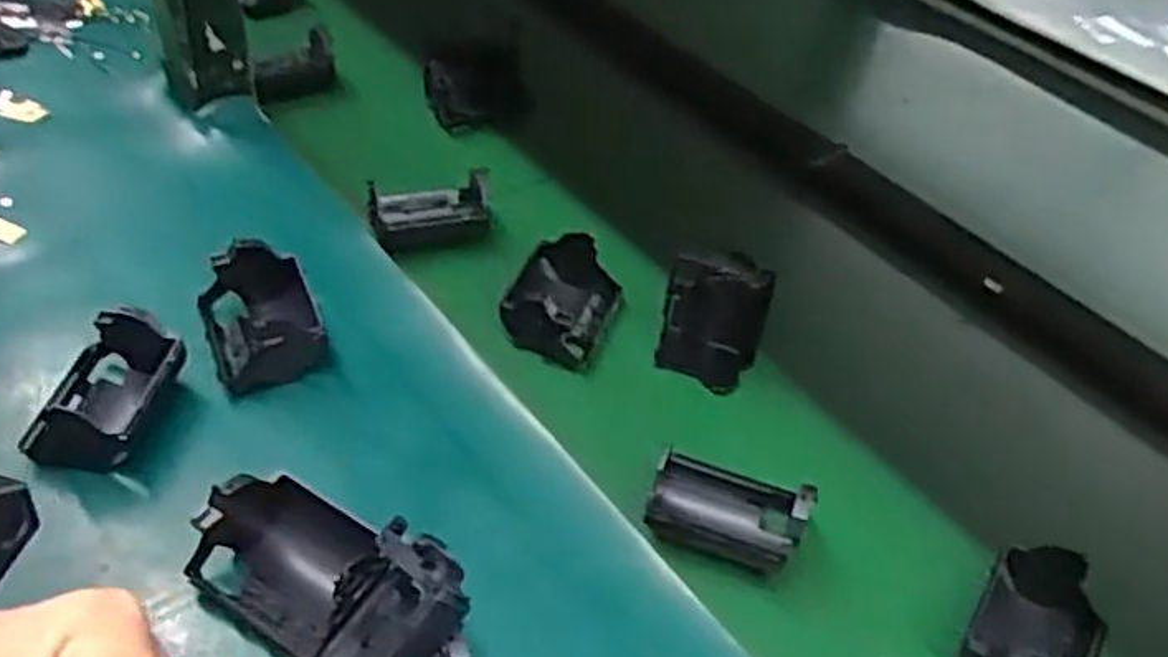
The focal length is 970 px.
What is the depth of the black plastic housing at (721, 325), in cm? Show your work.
Edge pixels: (739, 256), (706, 390)
Actual size ≈ 7.3 cm
Size in pixels = √((739 − 706)² + (390 − 256)²) = 138 px
Distance = focal length × actual size ÷ size in pixels = 970 × 7.3 ÷ 138 = 51.3 cm
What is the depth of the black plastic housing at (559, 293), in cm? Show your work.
Edge pixels: (591, 236), (525, 351)
Actual size ≈ 7.3 cm
Size in pixels = √((591 − 525)² + (351 − 236)²) = 133 px
Distance = focal length × actual size ÷ size in pixels = 970 × 7.3 ÷ 133 = 53.2 cm
